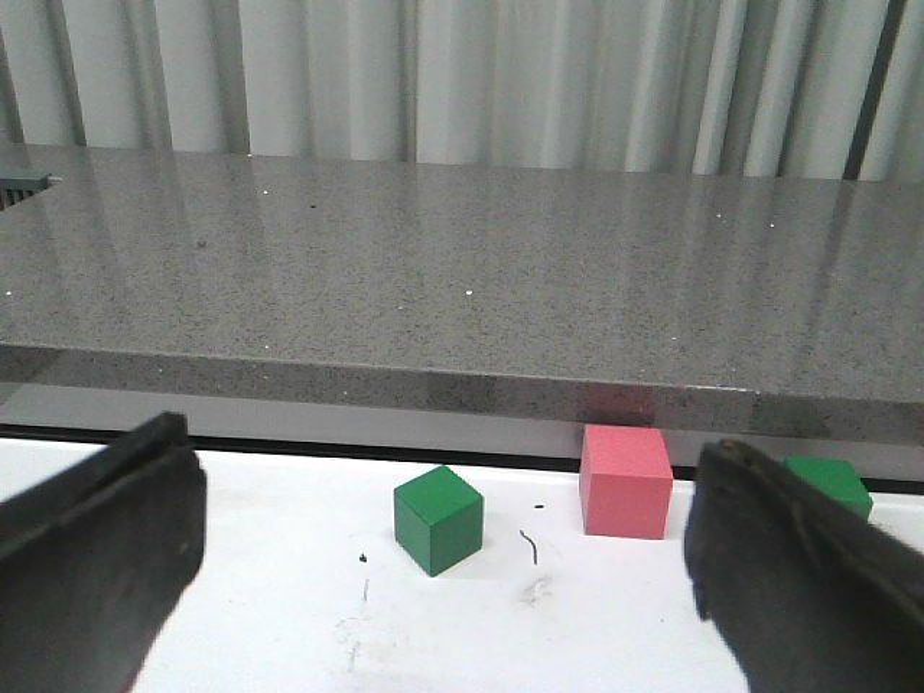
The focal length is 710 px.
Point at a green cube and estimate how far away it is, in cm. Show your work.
Position in the image: (438, 508)
Edges: (399, 541), (480, 493)
Span in the image = √((480 − 399)² + (541 − 493)²) = 94 px
Real span ≈ 7.2 cm
Depth = focal length × real span ÷ span in the image = 710 × 7.2 ÷ 94 = 54.4 cm
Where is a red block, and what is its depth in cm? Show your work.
Position in the image: (627, 475)
Edges: (621, 536), (629, 428)
Span in the image = √((629 − 621)² + (536 − 428)²) = 108 px
Real span ≈ 8.2 cm
Depth = focal length × real span ÷ span in the image = 710 × 8.2 ÷ 108 = 53.9 cm
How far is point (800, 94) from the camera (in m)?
1.094
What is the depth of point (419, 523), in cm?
49.8
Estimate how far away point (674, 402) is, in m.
0.571
